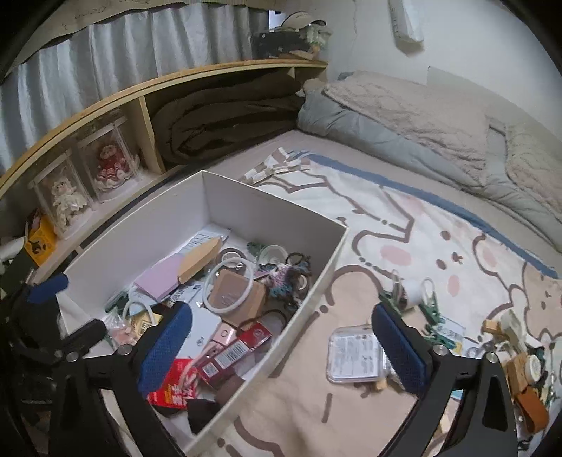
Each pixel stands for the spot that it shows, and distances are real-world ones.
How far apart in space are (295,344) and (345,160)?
0.58 meters

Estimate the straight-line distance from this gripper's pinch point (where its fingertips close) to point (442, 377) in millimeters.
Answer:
98

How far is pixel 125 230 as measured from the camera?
0.25 m

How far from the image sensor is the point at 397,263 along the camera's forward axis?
336 millimetres

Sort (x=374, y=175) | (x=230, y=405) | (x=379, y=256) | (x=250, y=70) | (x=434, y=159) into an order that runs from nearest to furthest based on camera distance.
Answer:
1. (x=230, y=405)
2. (x=379, y=256)
3. (x=374, y=175)
4. (x=434, y=159)
5. (x=250, y=70)

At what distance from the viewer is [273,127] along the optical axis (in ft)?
2.29

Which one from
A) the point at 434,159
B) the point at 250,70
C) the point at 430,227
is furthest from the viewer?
the point at 250,70

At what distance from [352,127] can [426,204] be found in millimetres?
417

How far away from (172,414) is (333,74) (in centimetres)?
143.5

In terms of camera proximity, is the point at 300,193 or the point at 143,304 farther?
the point at 300,193

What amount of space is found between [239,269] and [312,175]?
0.34 meters

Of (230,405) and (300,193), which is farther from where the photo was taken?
(300,193)

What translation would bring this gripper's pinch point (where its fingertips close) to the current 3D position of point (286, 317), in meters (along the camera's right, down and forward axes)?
(0.003, 0.054, 0.123)

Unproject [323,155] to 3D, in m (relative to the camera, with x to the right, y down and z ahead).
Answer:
(0.132, -0.282, 0.657)

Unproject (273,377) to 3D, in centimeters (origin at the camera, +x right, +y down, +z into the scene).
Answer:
(-1.2, 16.2, 22.5)

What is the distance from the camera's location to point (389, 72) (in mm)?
747

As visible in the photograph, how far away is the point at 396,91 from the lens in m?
0.61

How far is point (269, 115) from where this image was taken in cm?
65.6

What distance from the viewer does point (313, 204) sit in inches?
17.83

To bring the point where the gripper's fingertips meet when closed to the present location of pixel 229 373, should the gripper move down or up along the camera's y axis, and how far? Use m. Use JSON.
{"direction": "down", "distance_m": 0.098}

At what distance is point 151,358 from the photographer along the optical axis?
63 mm

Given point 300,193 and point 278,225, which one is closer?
point 278,225

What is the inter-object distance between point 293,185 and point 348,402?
0.44 meters

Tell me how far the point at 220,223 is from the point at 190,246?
0.08 metres

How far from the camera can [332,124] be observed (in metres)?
0.70

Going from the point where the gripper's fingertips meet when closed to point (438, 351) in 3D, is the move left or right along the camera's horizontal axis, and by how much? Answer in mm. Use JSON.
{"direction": "right", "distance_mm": 59}

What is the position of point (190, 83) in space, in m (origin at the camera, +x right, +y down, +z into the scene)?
(-0.280, -0.480, 0.482)
